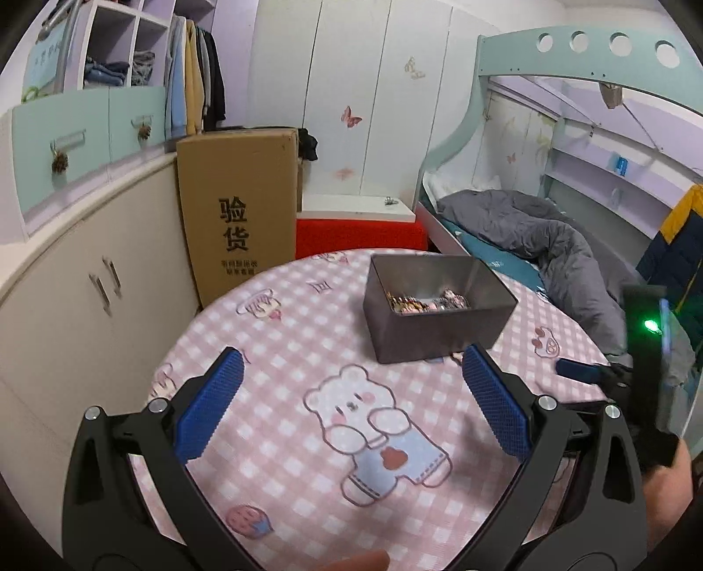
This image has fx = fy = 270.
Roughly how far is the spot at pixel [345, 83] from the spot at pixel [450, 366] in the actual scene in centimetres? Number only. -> 155.0
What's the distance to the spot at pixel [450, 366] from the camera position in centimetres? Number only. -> 25.2
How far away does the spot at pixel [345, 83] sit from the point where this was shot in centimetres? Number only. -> 127.0
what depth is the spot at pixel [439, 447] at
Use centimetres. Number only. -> 17.8
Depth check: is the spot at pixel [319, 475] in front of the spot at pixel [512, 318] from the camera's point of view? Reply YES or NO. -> YES
